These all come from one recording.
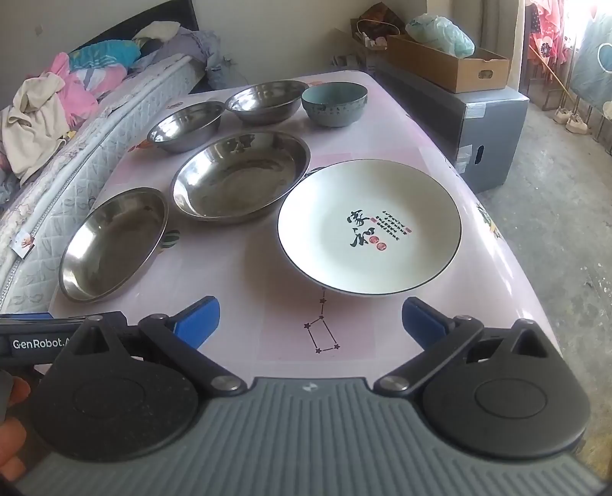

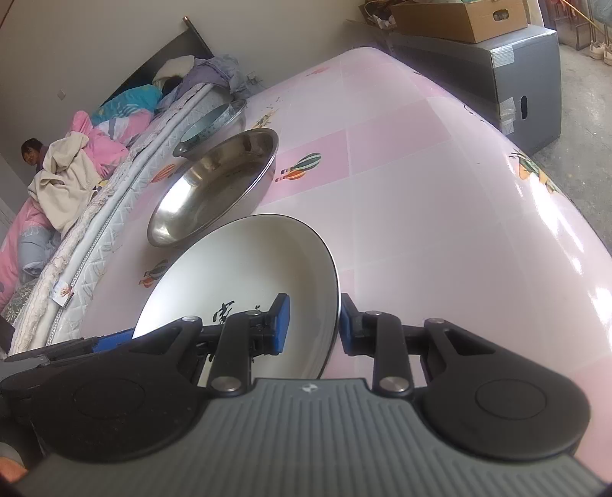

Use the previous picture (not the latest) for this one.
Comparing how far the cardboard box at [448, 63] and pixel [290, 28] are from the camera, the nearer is the cardboard box at [448, 63].
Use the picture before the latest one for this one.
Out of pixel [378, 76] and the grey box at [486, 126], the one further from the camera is pixel [378, 76].
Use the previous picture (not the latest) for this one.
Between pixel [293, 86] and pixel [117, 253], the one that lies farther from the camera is pixel [293, 86].
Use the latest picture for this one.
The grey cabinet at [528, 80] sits 21 in from the camera.
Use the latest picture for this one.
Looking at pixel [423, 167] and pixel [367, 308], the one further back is pixel [423, 167].
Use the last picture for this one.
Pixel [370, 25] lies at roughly 54 in from the camera.
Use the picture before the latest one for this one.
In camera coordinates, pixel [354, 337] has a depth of 9 in.
